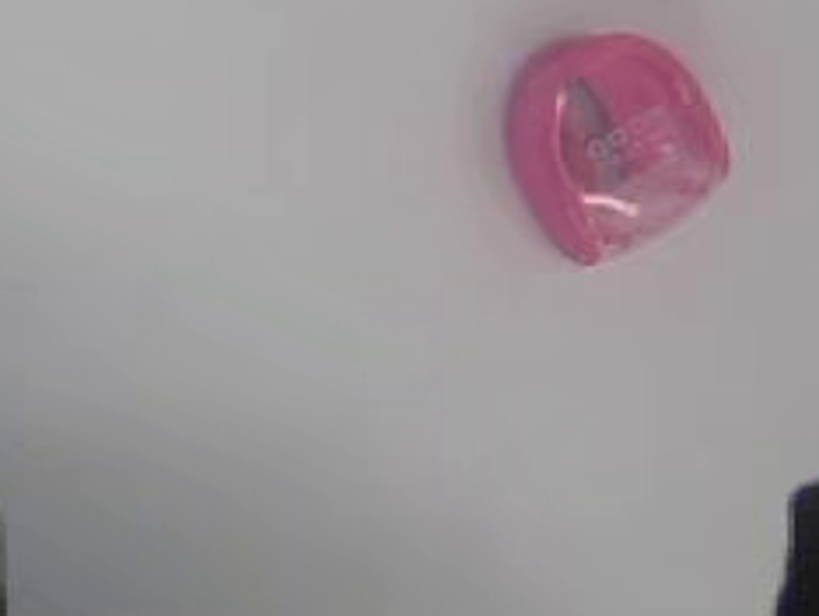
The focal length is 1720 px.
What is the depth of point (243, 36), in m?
0.311
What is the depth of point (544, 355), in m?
0.331
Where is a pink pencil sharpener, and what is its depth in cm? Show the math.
Location: (617, 148)
Edges: (561, 40), (658, 235)
Apparent span = sqrt((658 - 561)^2 + (235 - 40)^2) = 218 px
True span: about 4.1 cm
Depth = focal length * true span / apparent span = 1720 * 4.1 / 218 = 32.3 cm
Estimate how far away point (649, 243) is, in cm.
33.7
